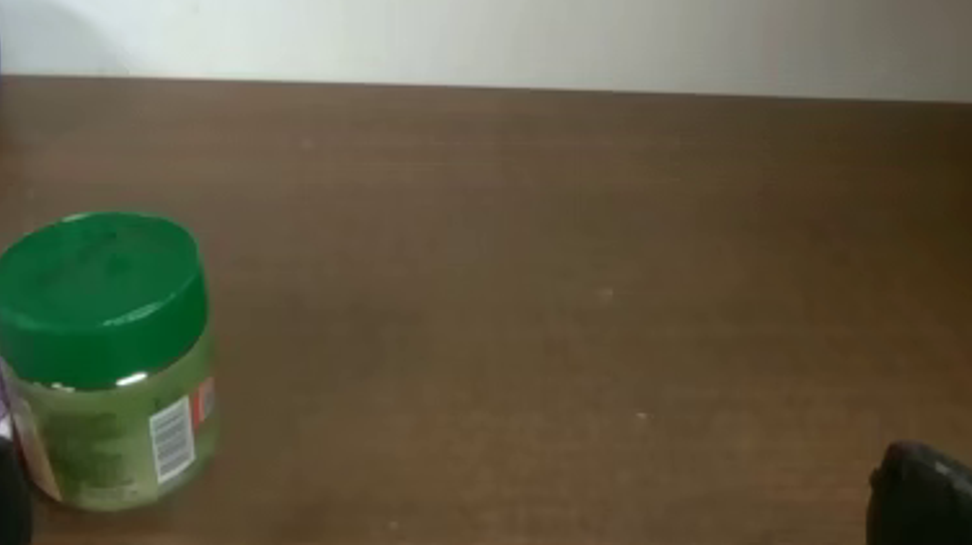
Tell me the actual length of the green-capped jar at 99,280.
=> ~101 millimeters
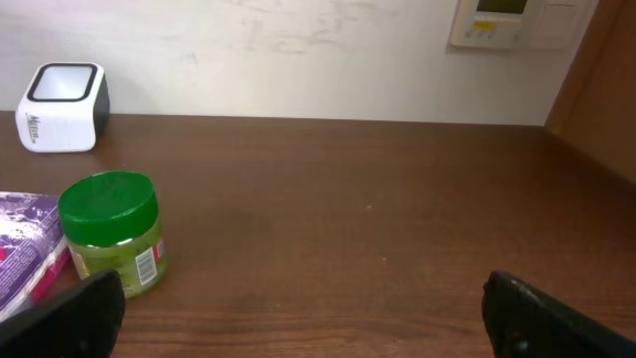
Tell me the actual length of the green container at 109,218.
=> ~98 millimeters
